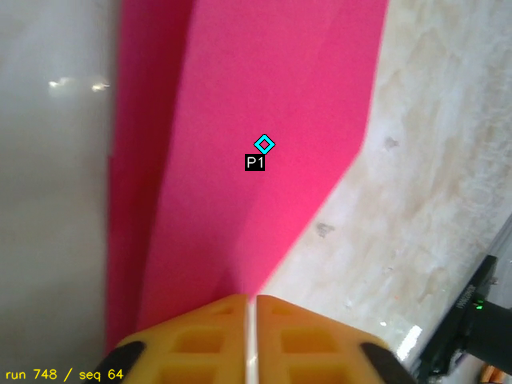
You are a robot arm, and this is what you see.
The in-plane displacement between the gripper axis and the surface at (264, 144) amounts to 3 millimetres to the right and 46 millimetres up.
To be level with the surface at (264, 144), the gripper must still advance 17 millimetres.
